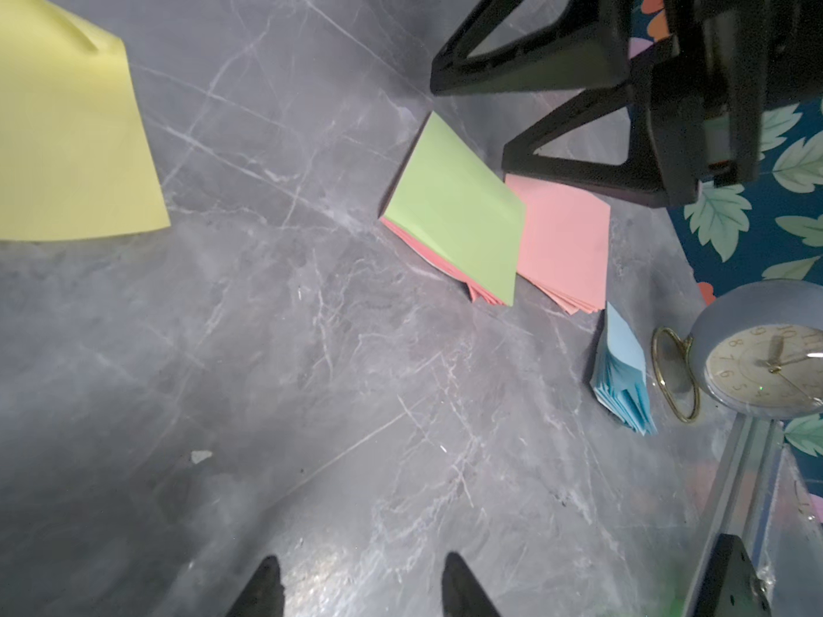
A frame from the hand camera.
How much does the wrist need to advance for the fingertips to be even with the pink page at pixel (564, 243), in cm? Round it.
19 cm in the pointing direction.
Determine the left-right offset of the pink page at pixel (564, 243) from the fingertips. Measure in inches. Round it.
Looks like 5 in to the right.
